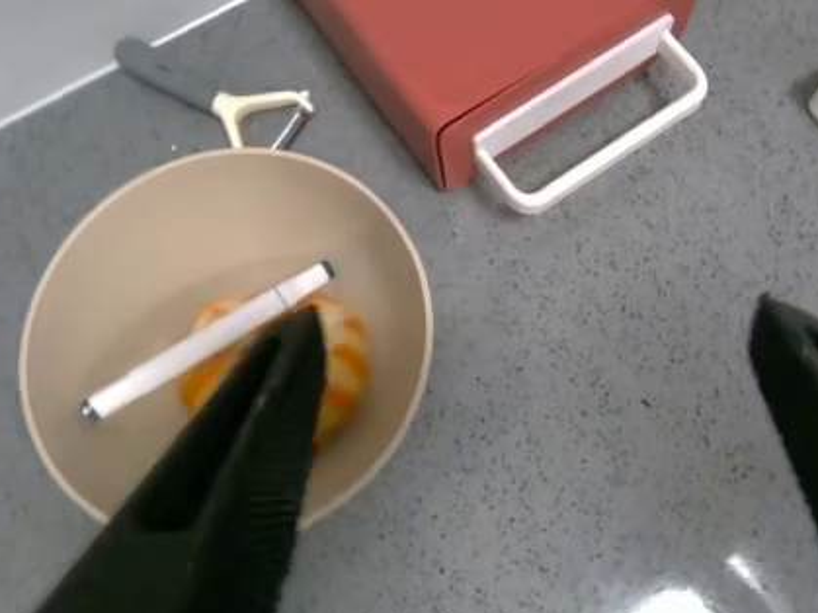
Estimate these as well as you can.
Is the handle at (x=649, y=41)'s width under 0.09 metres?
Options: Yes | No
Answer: Yes
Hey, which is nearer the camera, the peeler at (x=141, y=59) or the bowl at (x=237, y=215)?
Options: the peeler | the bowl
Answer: the bowl
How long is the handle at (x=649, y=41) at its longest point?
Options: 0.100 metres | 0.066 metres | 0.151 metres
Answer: 0.151 metres
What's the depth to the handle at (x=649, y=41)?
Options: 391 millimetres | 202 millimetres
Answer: 391 millimetres
